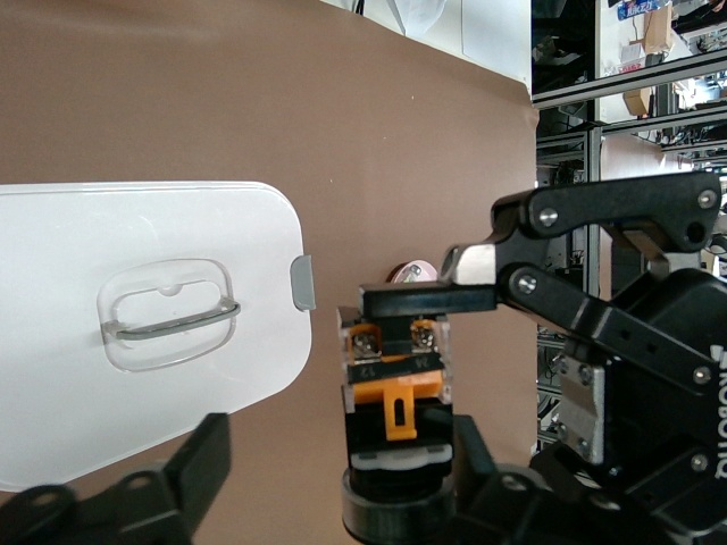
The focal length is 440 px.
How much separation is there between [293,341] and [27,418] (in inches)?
9.78

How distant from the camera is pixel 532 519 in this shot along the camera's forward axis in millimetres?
98

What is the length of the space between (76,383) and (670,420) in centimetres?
39.1

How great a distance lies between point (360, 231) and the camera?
2.590 ft

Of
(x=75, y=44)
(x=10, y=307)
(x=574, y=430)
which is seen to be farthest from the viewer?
(x=75, y=44)

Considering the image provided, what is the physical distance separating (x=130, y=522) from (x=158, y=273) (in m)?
0.334

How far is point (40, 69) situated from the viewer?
44.4 centimetres

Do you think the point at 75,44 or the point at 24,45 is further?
the point at 75,44

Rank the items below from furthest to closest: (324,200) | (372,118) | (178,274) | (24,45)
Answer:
(372,118)
(324,200)
(24,45)
(178,274)

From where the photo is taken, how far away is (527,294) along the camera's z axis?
0.128 metres

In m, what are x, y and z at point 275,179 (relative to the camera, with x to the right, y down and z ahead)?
(-0.136, -0.145, 0.653)

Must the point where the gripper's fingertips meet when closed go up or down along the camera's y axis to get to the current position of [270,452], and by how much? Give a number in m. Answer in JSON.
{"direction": "down", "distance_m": 0.206}

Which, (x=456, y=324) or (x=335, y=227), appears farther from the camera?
(x=456, y=324)

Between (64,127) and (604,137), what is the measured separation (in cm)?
189.6

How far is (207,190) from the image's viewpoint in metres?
0.422

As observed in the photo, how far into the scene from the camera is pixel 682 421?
13.6cm

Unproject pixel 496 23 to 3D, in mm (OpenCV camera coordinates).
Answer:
(333, -653, 1121)

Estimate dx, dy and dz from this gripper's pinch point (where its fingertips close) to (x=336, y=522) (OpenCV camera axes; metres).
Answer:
(-0.044, 0.376, 0.616)

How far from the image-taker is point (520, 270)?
0.126 metres

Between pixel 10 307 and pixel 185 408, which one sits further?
pixel 185 408

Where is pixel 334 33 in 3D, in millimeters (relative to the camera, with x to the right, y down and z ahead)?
(-54, -403, 723)

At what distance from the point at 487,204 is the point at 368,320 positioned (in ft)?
3.435

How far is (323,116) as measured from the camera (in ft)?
2.338

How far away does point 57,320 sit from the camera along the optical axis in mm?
337

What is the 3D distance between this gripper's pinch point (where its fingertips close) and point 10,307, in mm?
293

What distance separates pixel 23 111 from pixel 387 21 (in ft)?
2.058

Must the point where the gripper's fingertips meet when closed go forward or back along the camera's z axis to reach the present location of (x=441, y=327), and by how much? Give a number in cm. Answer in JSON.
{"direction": "back", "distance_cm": 3.3}
